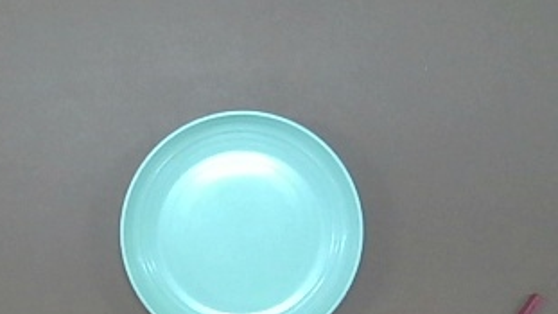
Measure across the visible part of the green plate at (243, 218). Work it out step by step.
Real span ≈ 19.7 cm
Edges: (121, 232), (363, 232)
Apparent span = 363 - 121 = 242 px
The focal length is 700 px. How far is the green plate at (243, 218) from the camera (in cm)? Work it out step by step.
Distance from the camera = focal length · real span / apparent span = 700 · 19.7 / 242 = 57.0 cm
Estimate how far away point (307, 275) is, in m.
0.59
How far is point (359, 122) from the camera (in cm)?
58.4
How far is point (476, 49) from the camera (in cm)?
57.9
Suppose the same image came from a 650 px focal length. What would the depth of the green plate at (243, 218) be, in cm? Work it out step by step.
Distance from the camera = focal length · real span / apparent span = 650 · 19.7 / 242 = 52.9 cm
